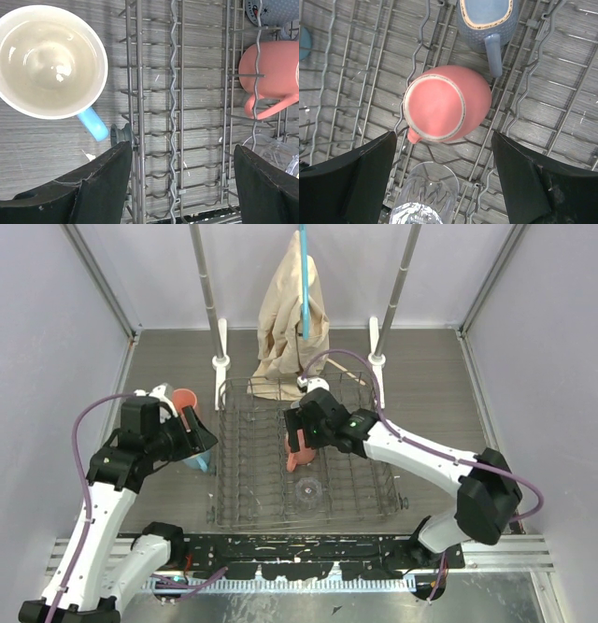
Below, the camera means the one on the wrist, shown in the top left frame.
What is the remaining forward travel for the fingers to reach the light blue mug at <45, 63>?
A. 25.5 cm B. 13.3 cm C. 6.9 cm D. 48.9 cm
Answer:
B
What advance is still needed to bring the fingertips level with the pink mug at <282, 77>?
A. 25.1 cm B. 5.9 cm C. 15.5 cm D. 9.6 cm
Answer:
C
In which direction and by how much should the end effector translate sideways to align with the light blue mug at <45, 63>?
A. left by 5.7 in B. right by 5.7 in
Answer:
A
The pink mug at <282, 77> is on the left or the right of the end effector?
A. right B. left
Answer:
A
